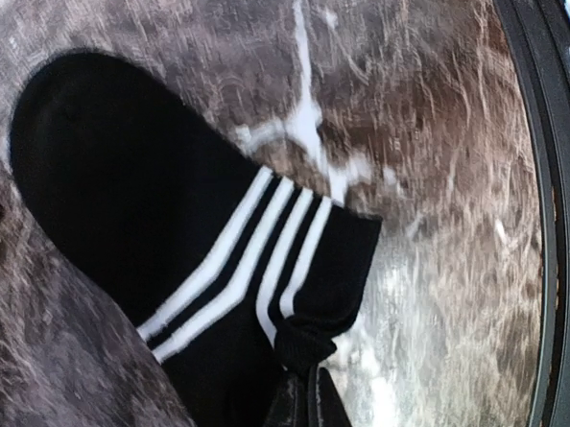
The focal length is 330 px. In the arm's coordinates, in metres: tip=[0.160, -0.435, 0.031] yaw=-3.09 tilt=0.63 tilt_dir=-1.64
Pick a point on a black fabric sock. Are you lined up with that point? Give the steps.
Black fabric sock: at (225, 259)
Spot straight below the gripper: (301, 363)
Error right in the image ≈ -0.026 m
Error up in the image ≈ 0.038 m
Image right, in the arm's axes = (cos(yaw), sin(yaw)) = (cos(-3.09), sin(-3.09)) = (-0.999, -0.052)
Image up, in the arm's axes = (-sin(yaw), cos(yaw)) = (0.052, -0.999)
Move = error right * image right + error up * image up = -0.026 * (-0.999, -0.052) + 0.038 * (0.052, -0.999) = (0.028, -0.037) m
New position = tip + move = (0.160, -0.435) + (0.028, -0.037) = (0.188, -0.472) m
Length of the move = sqrt(0.028^2 + (-0.037)^2) = 0.046 m
Lined up (within 0.02 m)? 0.046 >= 0.02, so no
